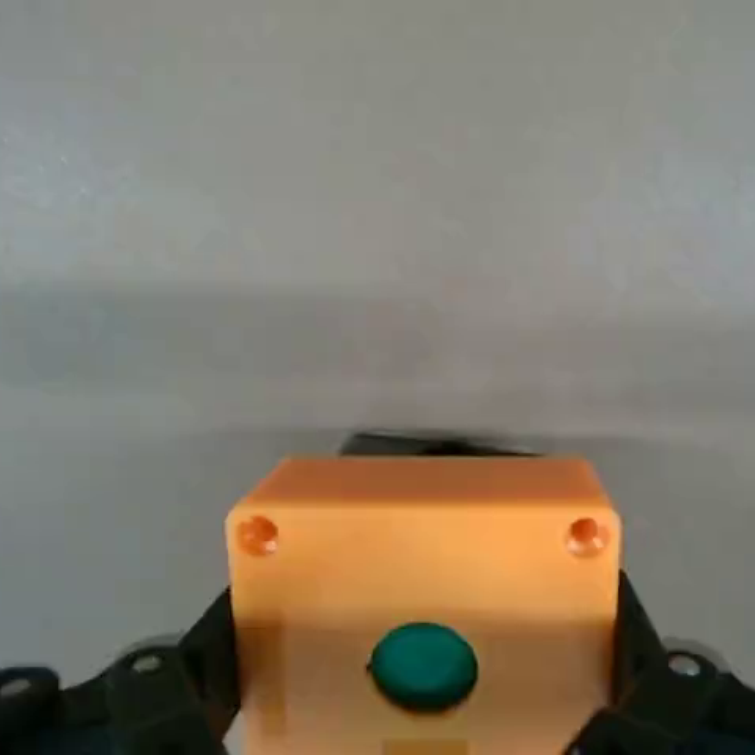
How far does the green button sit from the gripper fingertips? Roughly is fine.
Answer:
36 mm
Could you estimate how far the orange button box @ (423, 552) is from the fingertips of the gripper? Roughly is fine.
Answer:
43 mm
